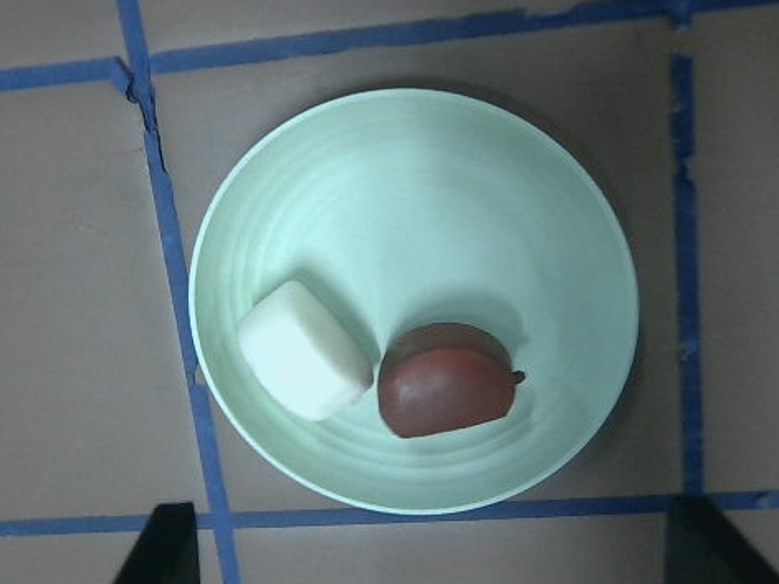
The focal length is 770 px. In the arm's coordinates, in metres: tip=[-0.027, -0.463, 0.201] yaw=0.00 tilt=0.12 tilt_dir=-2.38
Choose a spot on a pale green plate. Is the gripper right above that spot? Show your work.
Pale green plate: at (419, 205)
Spot straight below the gripper: (434, 282)
Error right in the image ~ -0.007 m
Error up in the image ~ 0.037 m
Image right, in the arm's axes = (cos(yaw), sin(yaw)) = (cos(0.00), sin(0.00)) = (1.000, 0.000)
Image up, in the arm's axes = (-sin(yaw), cos(yaw)) = (0.000, 1.000)
Move = error right * image right + error up * image up = -0.007 * (1.000, 0.000) + 0.037 * (0.000, 1.000) = (-0.007, 0.037) m
Goal = tip + move = (-0.027, -0.463) + (-0.007, 0.037) = (-0.034, -0.426) m
Length of the move = sqrt((-0.007)**2 + 0.037**2) = 0.038 m
Lined up (within 0.02 m)? 0.038 >= 0.02, so no
